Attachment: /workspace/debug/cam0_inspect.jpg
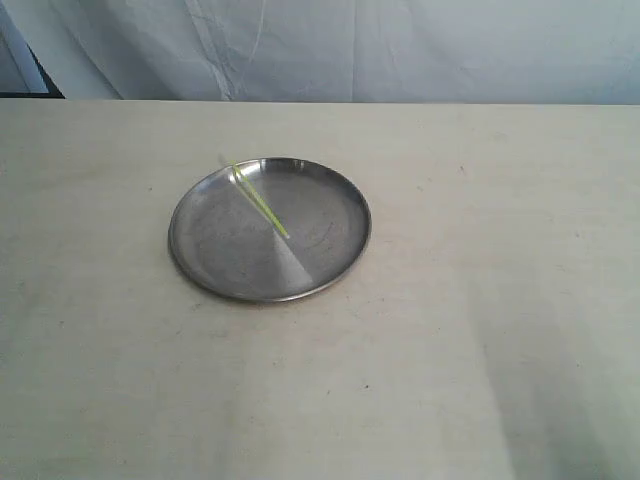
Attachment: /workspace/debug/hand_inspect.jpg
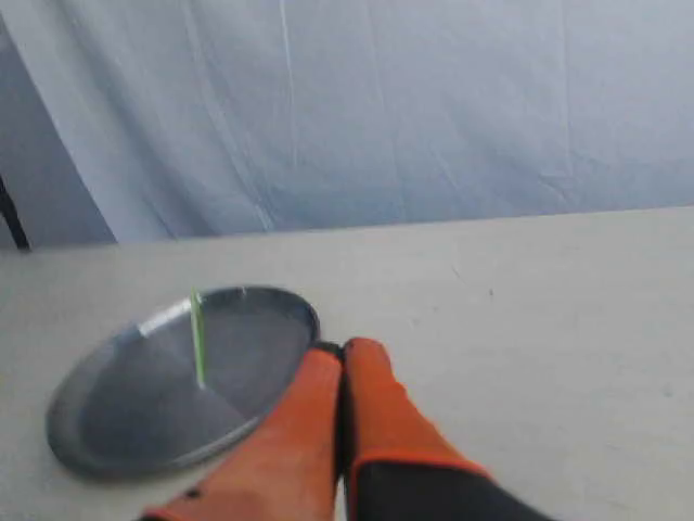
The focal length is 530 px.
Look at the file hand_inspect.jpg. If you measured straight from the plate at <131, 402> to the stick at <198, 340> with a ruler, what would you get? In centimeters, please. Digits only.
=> 9.2
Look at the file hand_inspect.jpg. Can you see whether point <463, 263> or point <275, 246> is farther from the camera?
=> point <275, 246>
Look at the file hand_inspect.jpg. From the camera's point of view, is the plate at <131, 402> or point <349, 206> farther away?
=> point <349, 206>
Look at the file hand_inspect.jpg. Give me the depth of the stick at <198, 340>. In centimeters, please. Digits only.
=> 56.6
